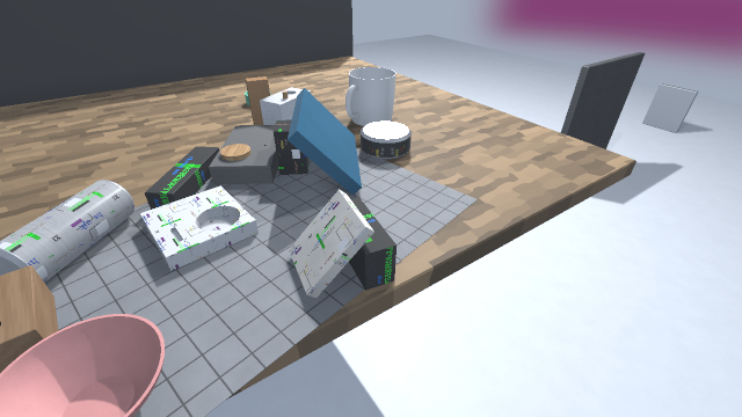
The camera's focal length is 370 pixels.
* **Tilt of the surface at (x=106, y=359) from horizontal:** 45 degrees
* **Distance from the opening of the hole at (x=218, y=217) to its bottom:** 1.4 cm
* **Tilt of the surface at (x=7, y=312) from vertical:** 90 degrees
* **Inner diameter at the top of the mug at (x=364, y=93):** 8.7 cm
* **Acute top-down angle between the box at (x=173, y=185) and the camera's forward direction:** 5 degrees
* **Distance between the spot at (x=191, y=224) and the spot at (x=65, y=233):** 11.6 cm
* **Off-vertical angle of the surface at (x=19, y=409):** 40 degrees
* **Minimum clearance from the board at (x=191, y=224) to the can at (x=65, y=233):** 1.7 cm
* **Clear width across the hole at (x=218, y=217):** 5.0 cm
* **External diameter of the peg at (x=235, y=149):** 4.3 cm
